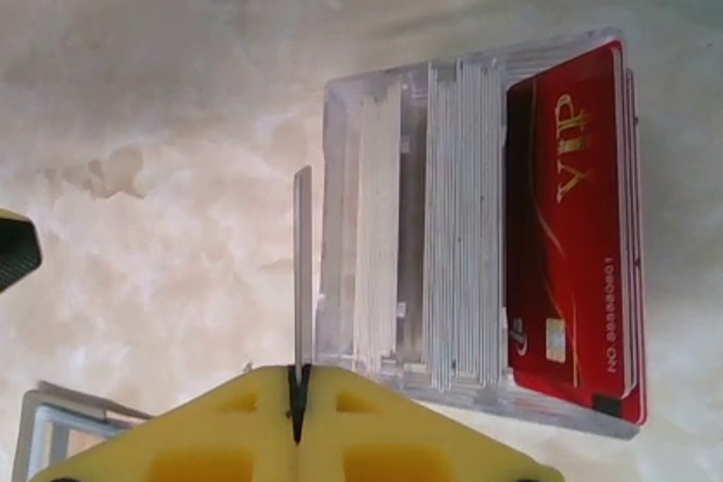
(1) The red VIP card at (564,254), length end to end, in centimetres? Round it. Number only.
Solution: 9
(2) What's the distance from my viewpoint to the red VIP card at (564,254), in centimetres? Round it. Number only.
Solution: 17
